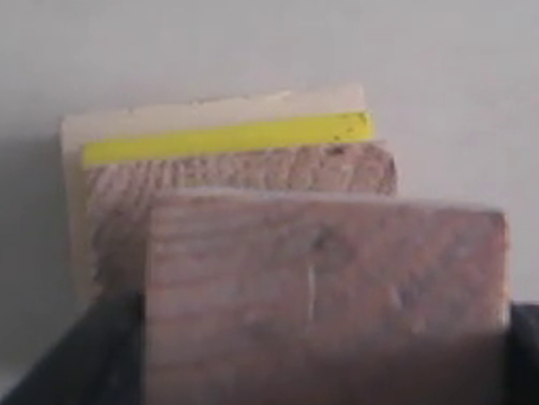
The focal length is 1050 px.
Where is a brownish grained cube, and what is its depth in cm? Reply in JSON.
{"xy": [314, 312], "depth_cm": 10.8}
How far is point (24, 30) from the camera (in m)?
0.342
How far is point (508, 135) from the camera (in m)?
0.356
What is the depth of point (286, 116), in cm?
26.8
